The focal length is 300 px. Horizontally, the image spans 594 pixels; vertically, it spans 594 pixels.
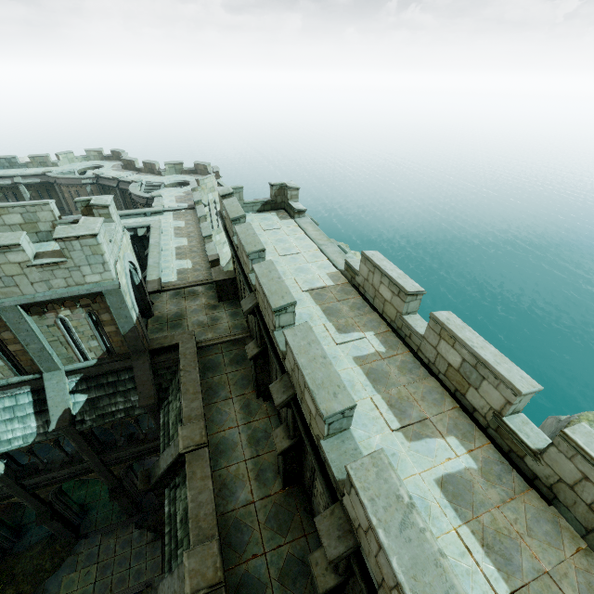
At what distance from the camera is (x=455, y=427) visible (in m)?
6.18

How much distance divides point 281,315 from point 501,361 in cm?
477

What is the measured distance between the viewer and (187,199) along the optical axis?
3072 centimetres

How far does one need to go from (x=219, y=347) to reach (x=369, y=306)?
8.03 m

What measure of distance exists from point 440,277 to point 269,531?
195 ft

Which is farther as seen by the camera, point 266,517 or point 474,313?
point 474,313

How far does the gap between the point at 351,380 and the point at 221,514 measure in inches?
236

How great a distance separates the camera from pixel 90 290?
10.7 metres

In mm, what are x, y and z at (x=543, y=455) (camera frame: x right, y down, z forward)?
(4191, 2691, 5051)

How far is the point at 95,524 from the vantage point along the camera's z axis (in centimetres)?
1688

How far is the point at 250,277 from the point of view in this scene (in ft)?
32.1

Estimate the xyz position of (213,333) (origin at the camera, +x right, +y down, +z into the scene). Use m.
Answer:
(-4.22, 1.84, 14.93)

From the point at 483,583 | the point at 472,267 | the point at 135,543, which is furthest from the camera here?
the point at 472,267

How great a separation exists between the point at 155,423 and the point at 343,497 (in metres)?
12.0

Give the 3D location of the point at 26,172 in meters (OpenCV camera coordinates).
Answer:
(-34.50, -15.92, 37.88)

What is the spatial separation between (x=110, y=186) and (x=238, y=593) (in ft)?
138

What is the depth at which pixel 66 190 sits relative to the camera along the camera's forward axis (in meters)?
37.5

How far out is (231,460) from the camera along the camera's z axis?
1009cm

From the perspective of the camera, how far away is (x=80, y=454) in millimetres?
13328

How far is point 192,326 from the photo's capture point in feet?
50.3

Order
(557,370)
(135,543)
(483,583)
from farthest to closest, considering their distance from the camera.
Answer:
(557,370) → (135,543) → (483,583)

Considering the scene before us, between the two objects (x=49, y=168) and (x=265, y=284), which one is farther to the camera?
(x=49, y=168)

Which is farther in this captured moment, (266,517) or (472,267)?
(472,267)
